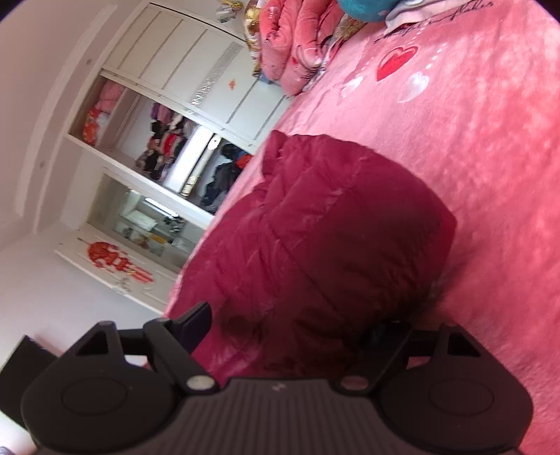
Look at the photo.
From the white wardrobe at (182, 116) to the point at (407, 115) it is 233 cm.
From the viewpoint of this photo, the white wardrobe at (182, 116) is 202 cm away.
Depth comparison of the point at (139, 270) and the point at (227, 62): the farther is the point at (139, 270).
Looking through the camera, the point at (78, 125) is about 177 cm away.
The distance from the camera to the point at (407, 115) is 19 cm.
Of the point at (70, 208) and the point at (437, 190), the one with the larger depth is the point at (70, 208).
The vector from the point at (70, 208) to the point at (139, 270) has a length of 119 cm.
